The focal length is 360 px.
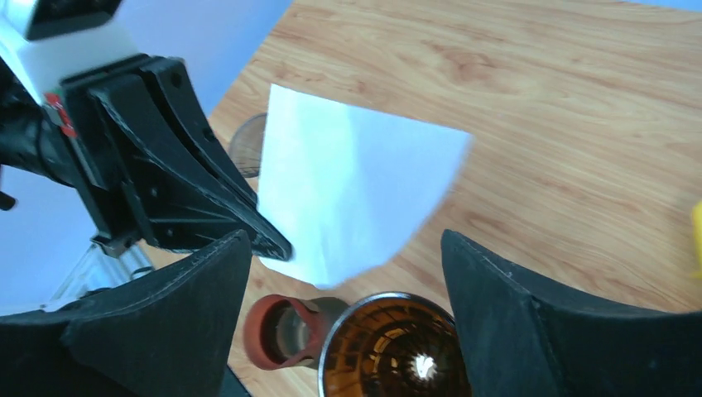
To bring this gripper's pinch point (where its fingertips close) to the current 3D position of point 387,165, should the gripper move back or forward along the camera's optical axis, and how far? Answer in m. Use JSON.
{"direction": "forward", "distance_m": 0.027}

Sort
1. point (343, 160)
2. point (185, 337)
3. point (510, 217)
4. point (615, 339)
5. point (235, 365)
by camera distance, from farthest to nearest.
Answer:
point (235, 365)
point (510, 217)
point (343, 160)
point (185, 337)
point (615, 339)

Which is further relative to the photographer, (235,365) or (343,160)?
(235,365)

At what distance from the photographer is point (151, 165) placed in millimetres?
185

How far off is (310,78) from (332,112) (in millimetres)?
510

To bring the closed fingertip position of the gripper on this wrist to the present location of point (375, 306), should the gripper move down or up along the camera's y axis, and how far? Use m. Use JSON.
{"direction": "down", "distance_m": 0.057}

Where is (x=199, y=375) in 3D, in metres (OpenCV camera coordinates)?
(-0.041, 0.051, 0.099)

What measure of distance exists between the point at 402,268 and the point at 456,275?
1.089ft

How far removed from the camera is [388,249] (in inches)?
7.73

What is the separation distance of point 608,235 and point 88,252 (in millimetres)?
892

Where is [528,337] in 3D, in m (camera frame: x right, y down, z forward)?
(0.040, 0.031, 0.077)

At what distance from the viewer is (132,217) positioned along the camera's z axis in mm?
203

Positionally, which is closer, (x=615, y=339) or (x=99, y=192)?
(x=615, y=339)

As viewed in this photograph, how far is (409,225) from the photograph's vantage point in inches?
7.52

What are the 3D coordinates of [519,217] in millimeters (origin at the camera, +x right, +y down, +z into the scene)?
(202, 25, 416)

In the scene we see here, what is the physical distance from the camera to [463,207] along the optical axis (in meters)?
0.447

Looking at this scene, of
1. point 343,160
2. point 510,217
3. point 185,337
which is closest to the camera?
point 185,337

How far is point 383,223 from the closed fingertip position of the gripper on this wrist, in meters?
0.047

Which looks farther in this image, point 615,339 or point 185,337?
point 185,337

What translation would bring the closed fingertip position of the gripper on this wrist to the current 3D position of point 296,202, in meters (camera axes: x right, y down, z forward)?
(-0.021, -0.015, 0.038)

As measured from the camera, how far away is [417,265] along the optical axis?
0.447 meters

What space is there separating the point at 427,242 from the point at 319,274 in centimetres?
27.2

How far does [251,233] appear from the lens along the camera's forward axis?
19.9 centimetres

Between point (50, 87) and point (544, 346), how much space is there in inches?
7.88

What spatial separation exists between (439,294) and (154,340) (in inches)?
15.33

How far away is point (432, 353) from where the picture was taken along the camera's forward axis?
0.282m

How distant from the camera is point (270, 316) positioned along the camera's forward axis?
39.8cm
